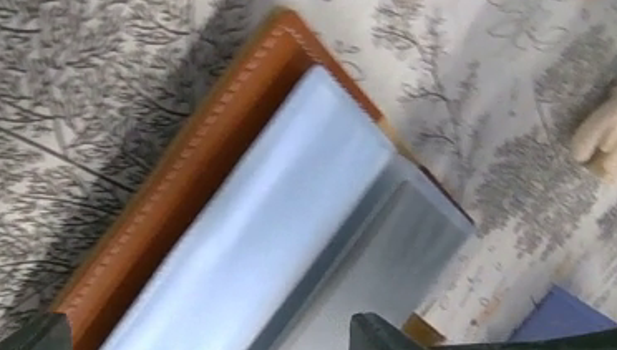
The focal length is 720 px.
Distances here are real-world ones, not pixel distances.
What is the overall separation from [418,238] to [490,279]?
4.22 inches

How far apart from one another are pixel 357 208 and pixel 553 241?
19.0 cm

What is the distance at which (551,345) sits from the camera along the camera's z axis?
235 mm

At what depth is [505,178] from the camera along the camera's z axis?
291 millimetres

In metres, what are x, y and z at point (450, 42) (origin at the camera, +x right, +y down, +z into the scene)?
(0.041, -0.039, 0.221)

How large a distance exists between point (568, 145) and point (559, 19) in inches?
2.87

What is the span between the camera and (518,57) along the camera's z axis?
0.25 metres

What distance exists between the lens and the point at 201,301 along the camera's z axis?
174mm

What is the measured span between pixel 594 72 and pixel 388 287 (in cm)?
12.7

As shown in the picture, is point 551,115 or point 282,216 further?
point 551,115

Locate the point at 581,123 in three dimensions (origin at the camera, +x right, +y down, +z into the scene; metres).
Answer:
(0.111, -0.020, 0.312)

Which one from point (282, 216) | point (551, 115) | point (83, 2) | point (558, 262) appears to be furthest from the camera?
point (558, 262)

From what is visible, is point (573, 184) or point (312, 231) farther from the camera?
point (573, 184)

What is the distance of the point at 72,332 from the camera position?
0.16 meters

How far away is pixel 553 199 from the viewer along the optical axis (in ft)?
1.09

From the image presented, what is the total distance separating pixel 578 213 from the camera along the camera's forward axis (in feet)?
1.19

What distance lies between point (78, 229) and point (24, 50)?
0.149ft

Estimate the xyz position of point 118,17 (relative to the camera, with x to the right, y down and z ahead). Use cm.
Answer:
(-3.8, -3.1, 14.1)

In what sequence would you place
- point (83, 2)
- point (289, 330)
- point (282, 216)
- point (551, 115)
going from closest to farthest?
point (83, 2), point (282, 216), point (289, 330), point (551, 115)

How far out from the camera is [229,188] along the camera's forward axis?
160mm

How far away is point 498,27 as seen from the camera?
9.23 inches

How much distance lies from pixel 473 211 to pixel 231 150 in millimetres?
151
